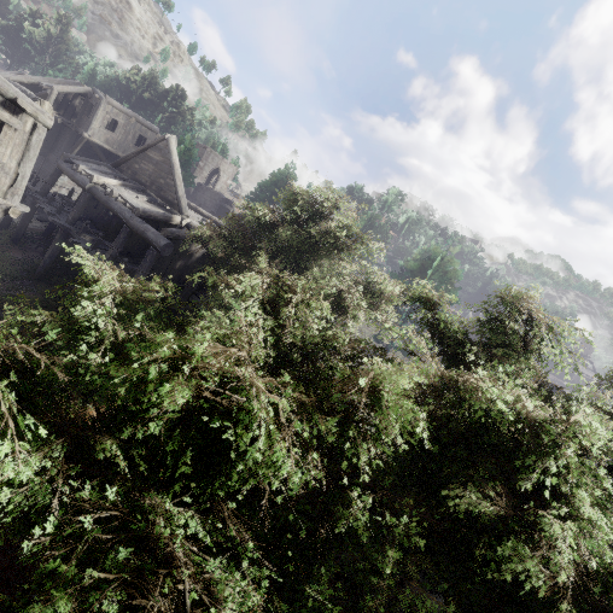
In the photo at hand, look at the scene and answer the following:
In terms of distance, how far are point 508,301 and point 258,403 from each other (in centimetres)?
573

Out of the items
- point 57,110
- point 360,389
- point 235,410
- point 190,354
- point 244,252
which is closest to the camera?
point 190,354

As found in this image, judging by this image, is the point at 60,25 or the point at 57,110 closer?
the point at 57,110

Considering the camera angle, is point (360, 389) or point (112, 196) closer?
point (360, 389)

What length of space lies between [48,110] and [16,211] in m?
2.99

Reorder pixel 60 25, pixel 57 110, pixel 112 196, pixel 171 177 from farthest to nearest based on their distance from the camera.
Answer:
pixel 60 25
pixel 57 110
pixel 171 177
pixel 112 196

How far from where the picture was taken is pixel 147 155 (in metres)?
19.9

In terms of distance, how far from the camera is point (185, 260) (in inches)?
705

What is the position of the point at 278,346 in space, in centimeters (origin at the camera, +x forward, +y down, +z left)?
(599, 61, 46)

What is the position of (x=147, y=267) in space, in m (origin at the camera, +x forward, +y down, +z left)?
(14.24, -1.51, 6.06)

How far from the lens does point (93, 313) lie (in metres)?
5.17

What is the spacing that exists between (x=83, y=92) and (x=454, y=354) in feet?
102

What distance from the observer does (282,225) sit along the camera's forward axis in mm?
13188

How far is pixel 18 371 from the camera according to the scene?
350 centimetres

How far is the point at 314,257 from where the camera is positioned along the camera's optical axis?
44.7 feet

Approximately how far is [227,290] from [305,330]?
2.16 meters

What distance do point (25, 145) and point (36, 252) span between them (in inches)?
513

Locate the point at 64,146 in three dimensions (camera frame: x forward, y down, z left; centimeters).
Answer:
(2663, -1177, 1783)

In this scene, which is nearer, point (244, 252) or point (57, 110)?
point (244, 252)

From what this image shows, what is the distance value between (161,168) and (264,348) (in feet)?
53.1

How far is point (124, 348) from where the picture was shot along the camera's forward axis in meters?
5.35

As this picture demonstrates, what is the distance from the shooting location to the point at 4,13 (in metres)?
57.8

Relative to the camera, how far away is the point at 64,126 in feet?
90.9
